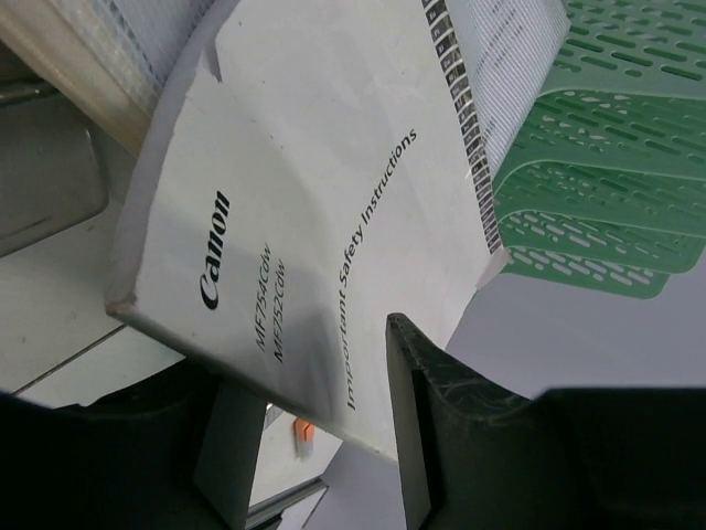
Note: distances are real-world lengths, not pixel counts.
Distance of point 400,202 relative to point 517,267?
427 millimeters
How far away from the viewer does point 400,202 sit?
203 millimeters
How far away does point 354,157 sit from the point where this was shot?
165 millimeters
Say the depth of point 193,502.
75 millimeters
